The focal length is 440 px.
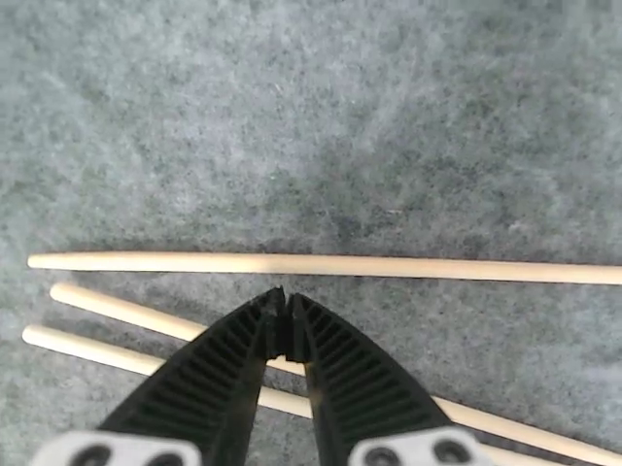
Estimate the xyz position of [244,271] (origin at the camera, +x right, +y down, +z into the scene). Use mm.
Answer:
(-22, 11, 127)

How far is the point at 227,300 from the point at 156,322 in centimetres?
2.1

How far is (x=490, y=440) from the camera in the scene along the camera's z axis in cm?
14.4

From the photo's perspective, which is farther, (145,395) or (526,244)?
(526,244)

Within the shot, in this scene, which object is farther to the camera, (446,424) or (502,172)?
(502,172)

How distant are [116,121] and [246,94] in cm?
3.7

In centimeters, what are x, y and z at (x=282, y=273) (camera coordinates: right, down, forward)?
(-1.1, 1.2, 12.8)

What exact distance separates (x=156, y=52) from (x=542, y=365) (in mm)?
147

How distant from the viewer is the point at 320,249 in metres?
0.129

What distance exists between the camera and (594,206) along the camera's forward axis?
5.12 inches

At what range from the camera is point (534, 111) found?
0.124m

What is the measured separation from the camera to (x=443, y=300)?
0.439 feet

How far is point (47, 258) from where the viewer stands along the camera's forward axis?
126mm

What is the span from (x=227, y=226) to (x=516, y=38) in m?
0.096

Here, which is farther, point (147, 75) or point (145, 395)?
point (147, 75)

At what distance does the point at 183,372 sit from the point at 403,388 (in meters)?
0.045

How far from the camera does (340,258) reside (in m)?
0.127

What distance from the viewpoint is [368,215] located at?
0.418 feet

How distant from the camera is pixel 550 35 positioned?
0.120 meters

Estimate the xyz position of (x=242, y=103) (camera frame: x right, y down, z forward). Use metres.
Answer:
(-0.022, -0.036, 0.122)

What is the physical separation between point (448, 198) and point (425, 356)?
1.97 inches
